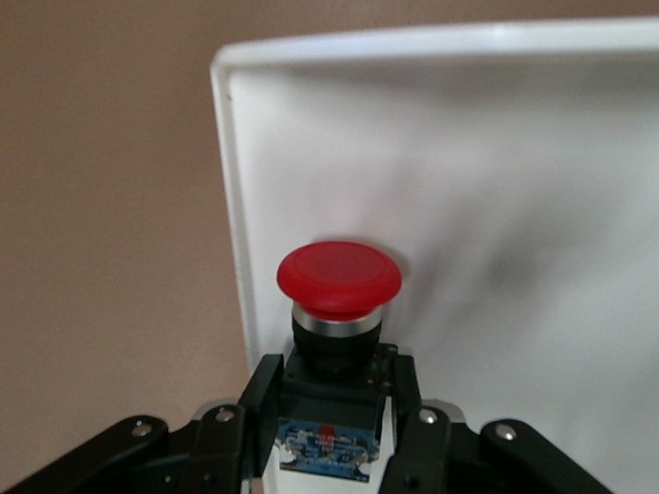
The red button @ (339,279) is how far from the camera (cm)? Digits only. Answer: 13.1
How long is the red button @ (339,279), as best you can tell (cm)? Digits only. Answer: 3.5
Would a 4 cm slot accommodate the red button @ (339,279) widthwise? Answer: yes
